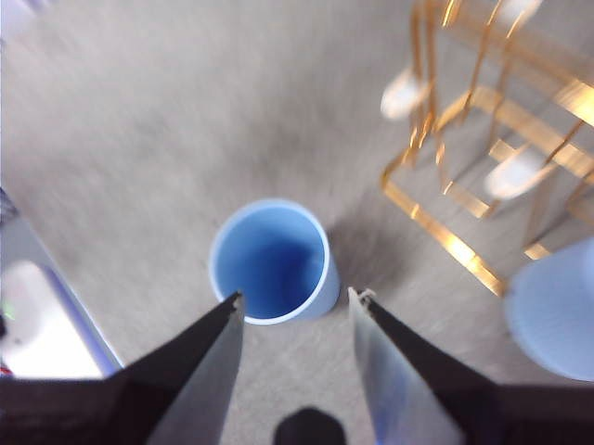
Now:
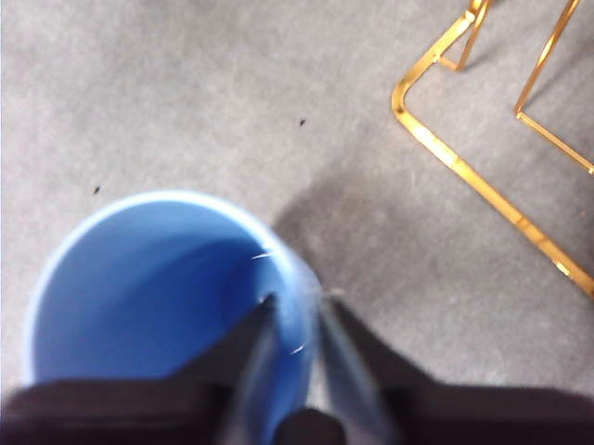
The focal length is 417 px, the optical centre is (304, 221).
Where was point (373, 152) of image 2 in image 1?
[369, 207]
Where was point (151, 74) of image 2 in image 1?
[250, 165]
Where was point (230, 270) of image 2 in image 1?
[288, 265]
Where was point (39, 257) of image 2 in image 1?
[177, 261]
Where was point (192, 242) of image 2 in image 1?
[277, 235]
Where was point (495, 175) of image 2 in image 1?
[433, 219]
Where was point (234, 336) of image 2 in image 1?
on the gripper
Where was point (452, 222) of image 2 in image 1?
[411, 243]
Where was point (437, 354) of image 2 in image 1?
[402, 315]
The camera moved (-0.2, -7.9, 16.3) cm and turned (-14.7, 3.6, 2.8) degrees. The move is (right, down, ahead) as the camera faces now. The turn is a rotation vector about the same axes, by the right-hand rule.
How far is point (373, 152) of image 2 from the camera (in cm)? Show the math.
Same point in image 1: (369, 207)
Lens distortion: small
Without the rotation = (369, 207) rotated by (14.7, -3.6, -2.8) degrees = (341, 94)
Disparity in y = 94 - 152 = -58 px
Pixels from centre = 94 - 221 = -127 px
Depth = (focal length * move down - pixels from centre * move ahead) / disparity = (417 * (-7.9) - (-127) * 16.3) / (-58) = (-3294.3 - (-2070.1)) / (-58) = -1224.2 / (-58) = 21.1 cm
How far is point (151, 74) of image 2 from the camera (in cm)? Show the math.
Same point in image 1: (250, 165)
Lens distortion: small
Without the rotation = (250, 165) rotated by (14.7, -3.6, -2.8) degrees = (212, 52)
Disparity in x = 212 - 151 = 61 px
Pixels from centre = 212 - 304 = -92 px
Depth = (focal length * move right - pixels from centre * move ahead) / disparity = (417 * (-0.2) - (-92) * 16.3) / 61 = (-83.4 - (-1499.6)) / 61 = 1416.2 / 61 = 23.2 cm
